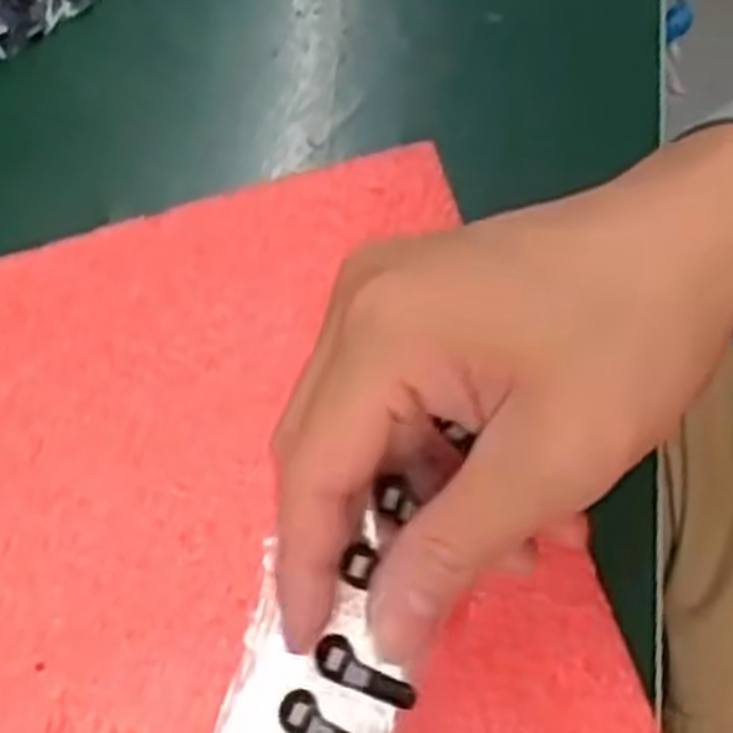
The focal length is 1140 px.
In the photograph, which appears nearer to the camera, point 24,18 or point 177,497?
point 177,497

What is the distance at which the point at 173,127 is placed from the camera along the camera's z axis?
415mm

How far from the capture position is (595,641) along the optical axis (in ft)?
1.141

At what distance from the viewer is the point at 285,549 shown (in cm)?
27.9

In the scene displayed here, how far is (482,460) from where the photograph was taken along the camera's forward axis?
0.876ft

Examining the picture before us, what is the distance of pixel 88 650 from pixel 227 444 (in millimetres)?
74

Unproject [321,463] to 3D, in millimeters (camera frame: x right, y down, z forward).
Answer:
(-11, 23, 271)

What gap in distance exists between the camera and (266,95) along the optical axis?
0.420 meters

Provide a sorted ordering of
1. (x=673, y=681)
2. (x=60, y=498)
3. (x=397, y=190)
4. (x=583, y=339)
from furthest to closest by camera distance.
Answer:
(x=673, y=681) > (x=397, y=190) > (x=60, y=498) > (x=583, y=339)

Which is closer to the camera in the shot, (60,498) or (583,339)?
(583,339)

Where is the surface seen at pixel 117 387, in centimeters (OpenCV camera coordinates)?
(-8.0, 0.7, 36.3)

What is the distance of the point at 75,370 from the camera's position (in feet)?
1.197

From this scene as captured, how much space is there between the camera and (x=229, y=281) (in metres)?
0.378

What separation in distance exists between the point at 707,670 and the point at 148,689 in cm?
23.9

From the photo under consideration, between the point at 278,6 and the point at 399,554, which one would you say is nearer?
the point at 399,554

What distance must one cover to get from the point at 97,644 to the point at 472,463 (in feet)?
0.460

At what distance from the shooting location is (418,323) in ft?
0.832

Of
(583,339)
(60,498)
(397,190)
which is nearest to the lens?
(583,339)

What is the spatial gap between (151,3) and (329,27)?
6.8 cm

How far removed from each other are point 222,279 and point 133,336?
0.035 meters

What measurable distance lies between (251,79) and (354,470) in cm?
20.0

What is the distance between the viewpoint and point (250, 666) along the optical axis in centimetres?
32.5

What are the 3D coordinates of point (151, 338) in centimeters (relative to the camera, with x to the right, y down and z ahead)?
(-7.1, -0.9, 36.9)
